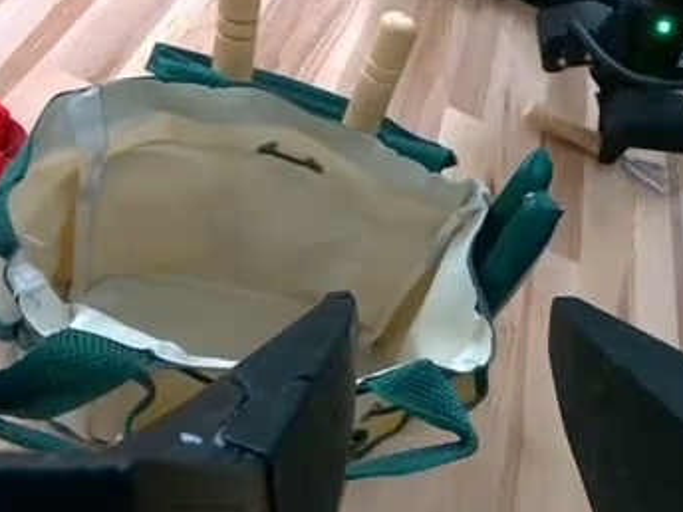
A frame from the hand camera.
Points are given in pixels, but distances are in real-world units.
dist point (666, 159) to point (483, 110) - 20.0 cm
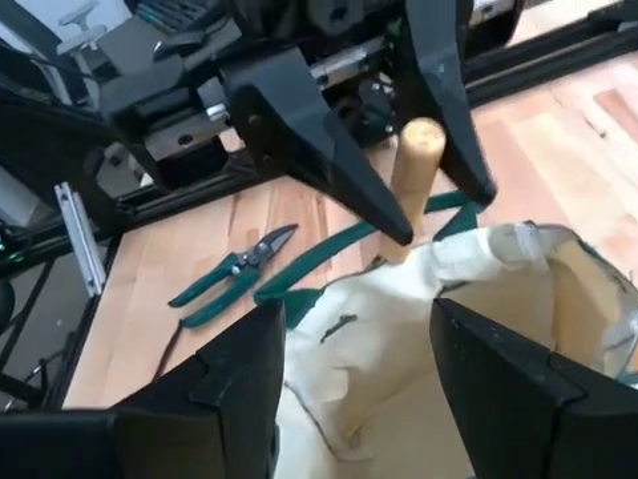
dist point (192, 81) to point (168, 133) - 2.2 cm
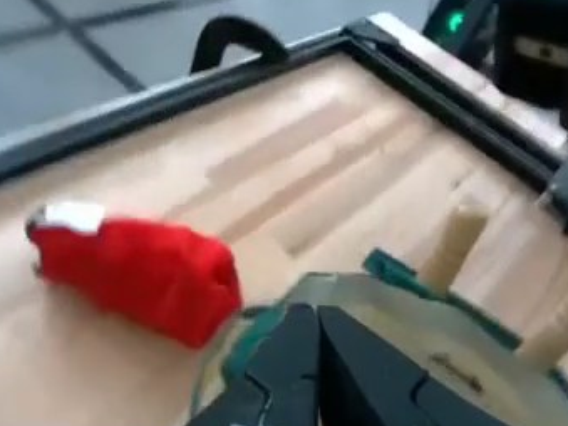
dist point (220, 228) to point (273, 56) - 26.5 cm
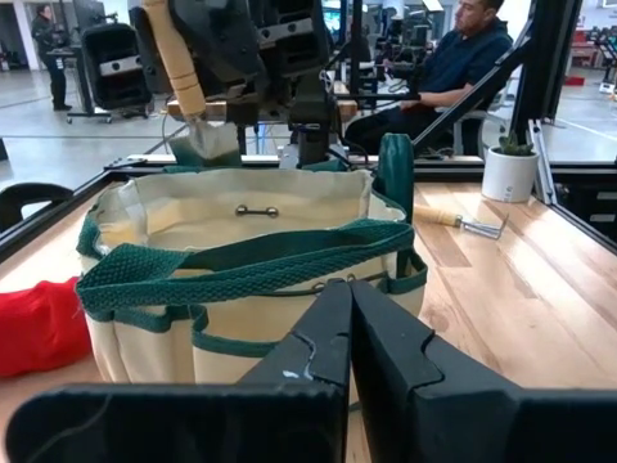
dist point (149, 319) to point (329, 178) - 17.5 cm
